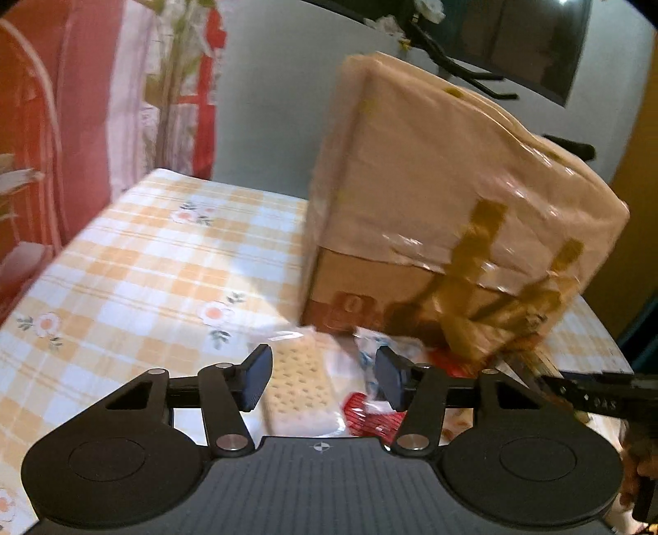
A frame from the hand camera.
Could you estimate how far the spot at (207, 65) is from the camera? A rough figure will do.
It's 51 centimetres away.
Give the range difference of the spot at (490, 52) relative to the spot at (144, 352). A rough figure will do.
89 centimetres.
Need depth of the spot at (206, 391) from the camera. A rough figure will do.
8 centimetres.
